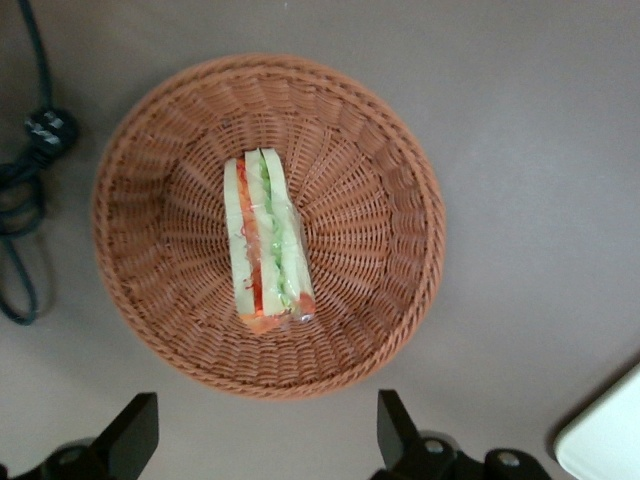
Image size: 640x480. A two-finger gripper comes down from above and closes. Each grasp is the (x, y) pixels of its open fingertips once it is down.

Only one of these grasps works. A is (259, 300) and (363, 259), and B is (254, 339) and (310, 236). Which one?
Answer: B

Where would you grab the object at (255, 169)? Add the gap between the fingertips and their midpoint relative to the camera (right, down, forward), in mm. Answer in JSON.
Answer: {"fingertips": [[220, 295], [318, 247]], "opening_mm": 79, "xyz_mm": [-38, 19, 272]}

